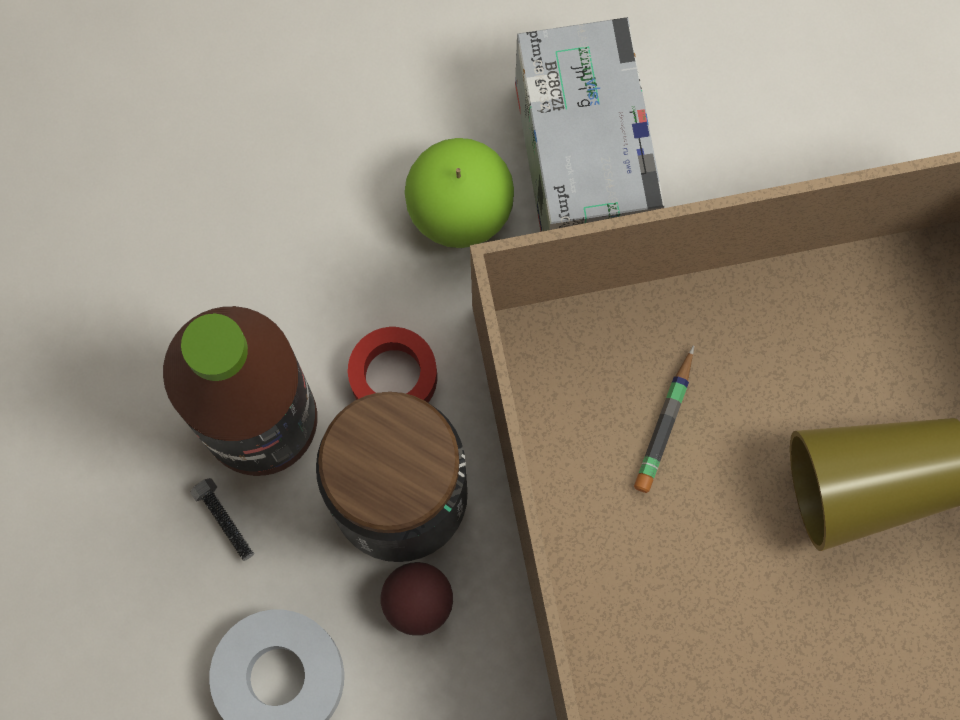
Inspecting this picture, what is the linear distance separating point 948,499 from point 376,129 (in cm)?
39.2

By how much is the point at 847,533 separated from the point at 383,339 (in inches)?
10.94

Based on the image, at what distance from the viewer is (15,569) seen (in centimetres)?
98.8

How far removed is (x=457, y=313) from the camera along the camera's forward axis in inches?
40.20

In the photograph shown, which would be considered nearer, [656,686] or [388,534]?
[388,534]

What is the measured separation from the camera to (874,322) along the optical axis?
1015 mm

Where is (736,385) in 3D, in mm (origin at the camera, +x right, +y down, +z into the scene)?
(147, 15, 1007)

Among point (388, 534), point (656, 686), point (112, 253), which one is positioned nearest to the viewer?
point (388, 534)

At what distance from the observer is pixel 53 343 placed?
1.02 m

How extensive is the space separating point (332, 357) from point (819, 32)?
0.35 meters

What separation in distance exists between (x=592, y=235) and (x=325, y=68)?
238 mm

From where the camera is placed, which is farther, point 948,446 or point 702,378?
point 702,378

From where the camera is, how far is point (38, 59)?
106.0 cm

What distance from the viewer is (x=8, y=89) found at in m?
1.05

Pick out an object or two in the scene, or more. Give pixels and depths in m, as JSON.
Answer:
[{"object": "pencil", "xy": [664, 426], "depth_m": 0.993}, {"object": "box", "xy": [585, 124], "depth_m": 0.967}]

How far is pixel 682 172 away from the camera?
3.414 ft

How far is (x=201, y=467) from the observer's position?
100.1 centimetres

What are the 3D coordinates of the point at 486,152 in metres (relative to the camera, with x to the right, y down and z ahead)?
(0.004, -0.117, 0.992)
